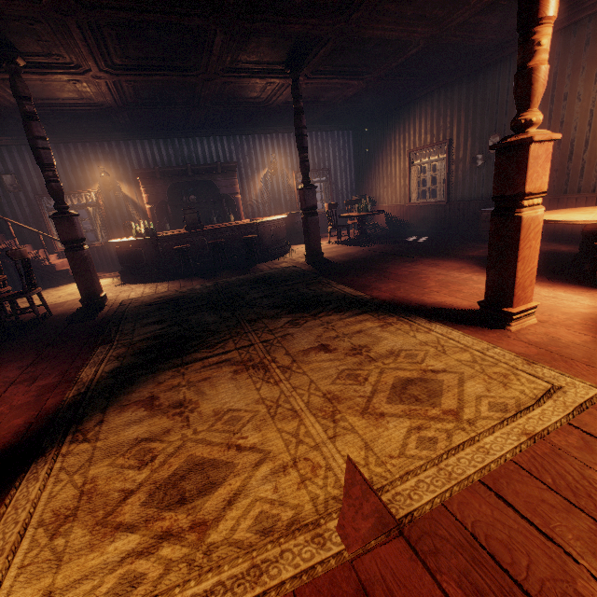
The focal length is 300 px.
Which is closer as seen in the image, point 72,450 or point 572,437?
point 572,437

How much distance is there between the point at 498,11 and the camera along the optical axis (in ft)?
16.2

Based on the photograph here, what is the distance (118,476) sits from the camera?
1713 millimetres

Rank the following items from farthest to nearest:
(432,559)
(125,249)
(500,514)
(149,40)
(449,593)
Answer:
(125,249), (149,40), (500,514), (432,559), (449,593)

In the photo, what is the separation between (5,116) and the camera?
21.8 ft

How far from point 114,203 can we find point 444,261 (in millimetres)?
9574

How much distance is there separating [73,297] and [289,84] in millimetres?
6780

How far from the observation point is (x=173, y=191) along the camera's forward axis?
984 centimetres

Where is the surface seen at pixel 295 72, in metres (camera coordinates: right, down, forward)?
(-0.06, -4.38, 5.77)

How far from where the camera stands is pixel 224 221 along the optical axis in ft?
35.0

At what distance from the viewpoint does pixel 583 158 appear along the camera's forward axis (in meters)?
5.55

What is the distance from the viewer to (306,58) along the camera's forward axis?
572 cm

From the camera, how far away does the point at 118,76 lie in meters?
5.48

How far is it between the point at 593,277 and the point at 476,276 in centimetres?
126

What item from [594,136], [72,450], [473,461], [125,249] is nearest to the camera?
[473,461]

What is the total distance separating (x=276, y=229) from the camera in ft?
28.8

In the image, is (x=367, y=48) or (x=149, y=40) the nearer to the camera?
(x=149, y=40)

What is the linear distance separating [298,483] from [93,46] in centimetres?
637

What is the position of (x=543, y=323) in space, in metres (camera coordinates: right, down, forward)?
(2.35, 0.24, 2.87)

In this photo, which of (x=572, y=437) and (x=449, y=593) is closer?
(x=449, y=593)

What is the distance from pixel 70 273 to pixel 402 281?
8.71 m

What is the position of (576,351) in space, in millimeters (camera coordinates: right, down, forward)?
(2206, 419, 2373)

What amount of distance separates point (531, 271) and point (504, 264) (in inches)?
9.9
